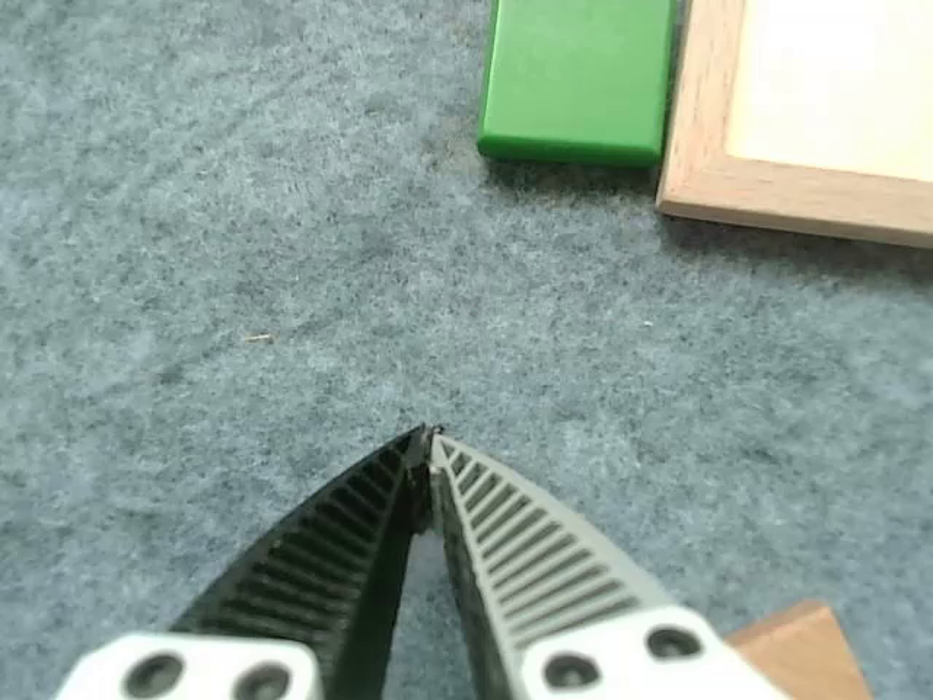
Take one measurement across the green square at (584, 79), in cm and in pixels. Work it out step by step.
Actual span ≈ 3.5 cm
Opposite edges: (484, 74), (669, 85)
Span in pixels = √((669 − 484)² + (85 − 74)²) = 185 px
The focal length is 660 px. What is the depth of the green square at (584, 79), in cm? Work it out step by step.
Depth = focal length × actual span ÷ span in pixels = 660 × 3.5 ÷ 185 = 12.5 cm
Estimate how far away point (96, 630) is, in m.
0.138
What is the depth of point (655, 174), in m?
0.132
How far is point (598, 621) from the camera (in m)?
0.080
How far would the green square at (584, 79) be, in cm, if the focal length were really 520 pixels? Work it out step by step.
Depth = focal length × actual span ÷ span in pixels = 520 × 3.5 ÷ 185 = 9.8 cm
